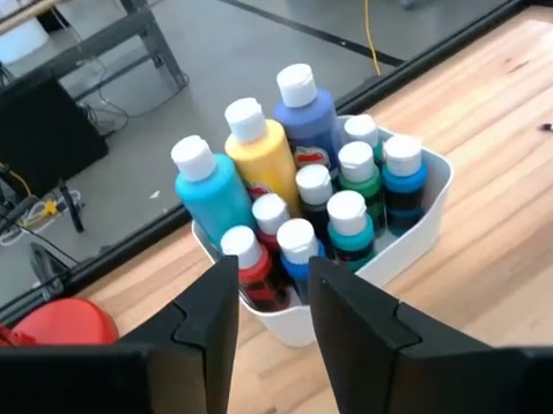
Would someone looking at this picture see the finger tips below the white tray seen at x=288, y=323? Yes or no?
no

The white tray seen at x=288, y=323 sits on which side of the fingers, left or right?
right

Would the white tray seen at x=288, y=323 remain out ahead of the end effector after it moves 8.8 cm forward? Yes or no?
yes

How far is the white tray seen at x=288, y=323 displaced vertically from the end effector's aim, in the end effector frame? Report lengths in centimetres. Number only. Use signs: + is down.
11.6

